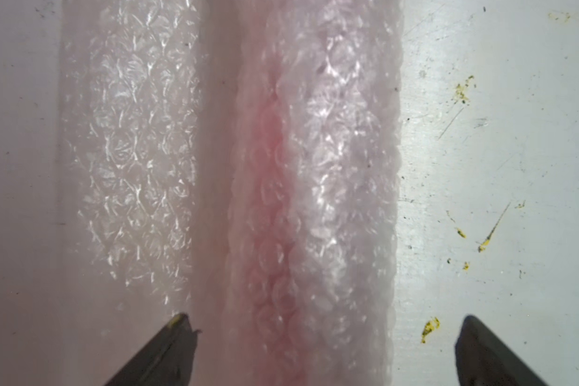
Say how the jaws should travel, in their own frame, to arrive at the bubble wrap sheet located at (x=213, y=9). left 1.9 inches; up 3.1 inches; forward 3.8 inches
